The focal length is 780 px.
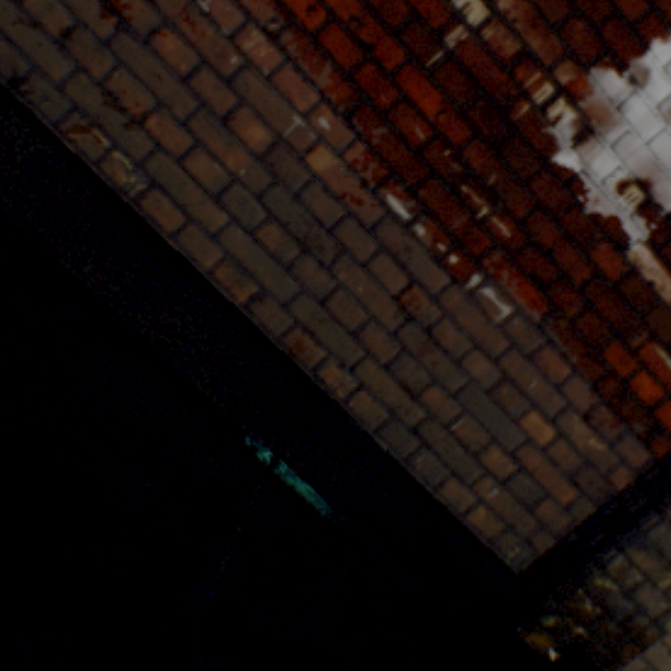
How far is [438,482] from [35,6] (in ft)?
6.59

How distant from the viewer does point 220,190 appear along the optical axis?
2342 mm

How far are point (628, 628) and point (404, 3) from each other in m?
2.26

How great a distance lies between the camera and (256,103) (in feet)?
7.32

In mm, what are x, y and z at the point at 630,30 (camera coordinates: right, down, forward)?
(896, -924, 2197)

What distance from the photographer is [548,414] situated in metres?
2.75

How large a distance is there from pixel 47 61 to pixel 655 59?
71.4 inches

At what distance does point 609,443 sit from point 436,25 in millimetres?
1576

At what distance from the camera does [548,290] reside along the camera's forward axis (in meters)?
2.55

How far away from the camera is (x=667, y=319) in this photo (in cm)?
262

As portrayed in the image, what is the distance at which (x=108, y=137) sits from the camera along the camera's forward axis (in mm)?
2253

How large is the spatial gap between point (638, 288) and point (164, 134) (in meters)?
1.61

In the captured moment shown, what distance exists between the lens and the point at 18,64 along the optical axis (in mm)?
2147

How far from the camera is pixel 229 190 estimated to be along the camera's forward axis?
235 centimetres

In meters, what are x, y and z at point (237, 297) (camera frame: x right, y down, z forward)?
(-0.31, -0.14, 2.50)

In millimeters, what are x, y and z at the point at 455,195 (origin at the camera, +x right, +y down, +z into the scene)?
(379, -448, 2393)

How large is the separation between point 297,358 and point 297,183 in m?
0.59

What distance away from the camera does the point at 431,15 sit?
2147 mm
